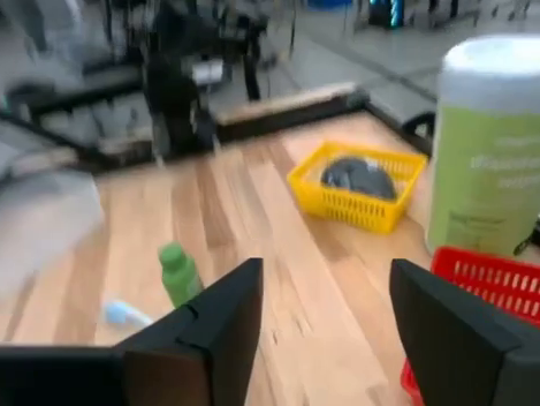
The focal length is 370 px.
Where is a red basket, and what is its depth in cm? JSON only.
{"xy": [533, 292], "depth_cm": 33.2}
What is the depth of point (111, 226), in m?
0.548
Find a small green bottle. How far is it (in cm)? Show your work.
Position in the image: (182, 283)
Opposite edges: (162, 281), (195, 264)
Size in pixels = √((195 - 162)² + (281 - 264)²) = 37 px
True size ≈ 3.2 cm
Depth = focal length · true size / size in pixels = 370 · 3.2 / 37 = 32.0 cm
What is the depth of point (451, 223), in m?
0.371
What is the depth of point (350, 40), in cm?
407.3
